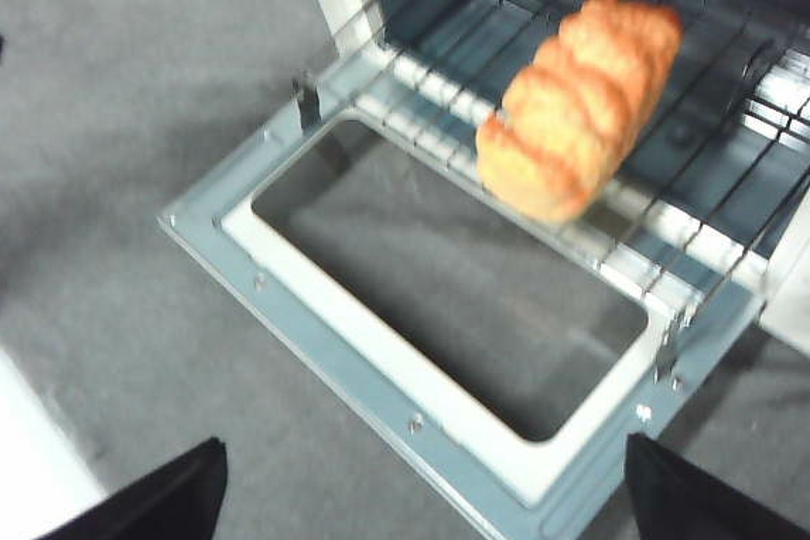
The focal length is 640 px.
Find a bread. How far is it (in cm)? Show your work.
Location: (578, 106)
Edges: (509, 203), (649, 4)
Apparent size = √((649 − 509)² + (203 − 4)²) = 243 px
Real size ≈ 10.2 cm
Depth = focal length × real size ÷ apparent size = 640 × 10.2 ÷ 243 = 26.9 cm
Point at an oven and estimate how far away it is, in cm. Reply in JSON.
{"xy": [503, 344], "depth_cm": 35.4}
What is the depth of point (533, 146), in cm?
26.1
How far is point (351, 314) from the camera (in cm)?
34.4
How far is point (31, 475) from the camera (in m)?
0.37
